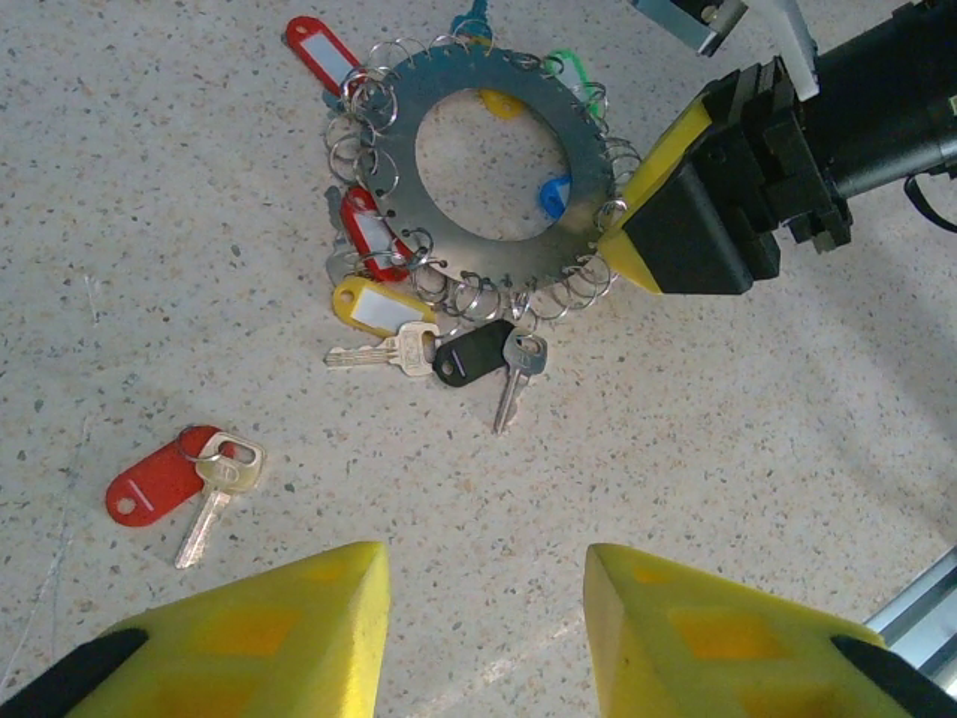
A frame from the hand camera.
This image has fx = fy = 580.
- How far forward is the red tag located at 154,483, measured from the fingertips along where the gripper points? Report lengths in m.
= 0.105
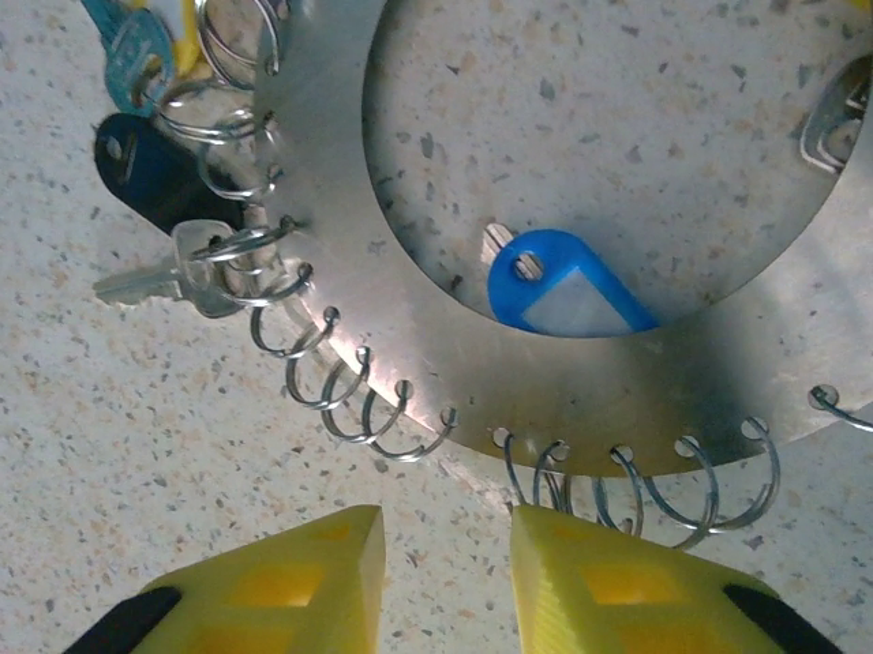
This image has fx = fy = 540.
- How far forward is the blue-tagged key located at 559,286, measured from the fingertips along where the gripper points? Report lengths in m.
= 0.027
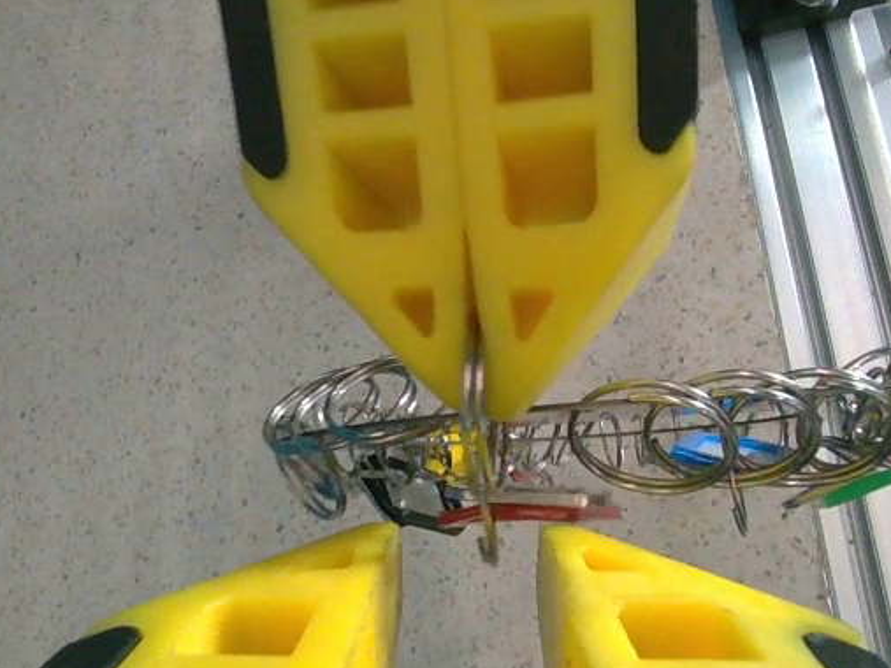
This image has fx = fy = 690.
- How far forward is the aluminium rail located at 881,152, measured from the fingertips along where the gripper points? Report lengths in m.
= 0.249
